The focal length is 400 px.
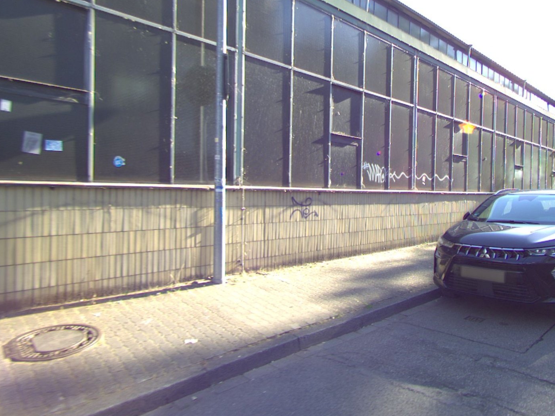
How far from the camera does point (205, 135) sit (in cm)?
548

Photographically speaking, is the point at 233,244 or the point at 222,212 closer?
the point at 222,212

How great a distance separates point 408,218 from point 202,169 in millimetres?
5261

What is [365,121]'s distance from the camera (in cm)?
777

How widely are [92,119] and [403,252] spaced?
6.22 meters

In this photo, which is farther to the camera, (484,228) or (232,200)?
(232,200)

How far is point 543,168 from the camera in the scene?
615 inches

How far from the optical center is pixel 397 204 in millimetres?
8521

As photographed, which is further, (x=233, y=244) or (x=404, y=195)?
(x=404, y=195)

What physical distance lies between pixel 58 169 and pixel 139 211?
0.96m

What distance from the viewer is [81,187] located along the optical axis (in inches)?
174

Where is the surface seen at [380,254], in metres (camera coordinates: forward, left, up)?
(7.83, -2.05, -0.90)

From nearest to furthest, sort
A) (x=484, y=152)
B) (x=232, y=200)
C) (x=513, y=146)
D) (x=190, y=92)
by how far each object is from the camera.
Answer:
(x=190, y=92), (x=232, y=200), (x=484, y=152), (x=513, y=146)

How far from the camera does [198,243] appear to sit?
5.42 m

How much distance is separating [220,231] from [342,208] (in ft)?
9.33

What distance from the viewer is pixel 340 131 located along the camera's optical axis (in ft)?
24.2

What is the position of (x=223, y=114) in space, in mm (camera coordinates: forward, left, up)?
(5631, 767, 1285)

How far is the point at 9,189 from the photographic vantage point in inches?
159

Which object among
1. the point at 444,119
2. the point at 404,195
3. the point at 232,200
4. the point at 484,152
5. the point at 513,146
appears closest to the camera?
the point at 232,200

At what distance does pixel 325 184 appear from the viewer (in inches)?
283

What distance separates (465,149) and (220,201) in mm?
8297

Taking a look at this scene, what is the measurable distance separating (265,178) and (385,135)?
3335 mm

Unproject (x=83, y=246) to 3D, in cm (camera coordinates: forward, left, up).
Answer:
(448, 212, -40)
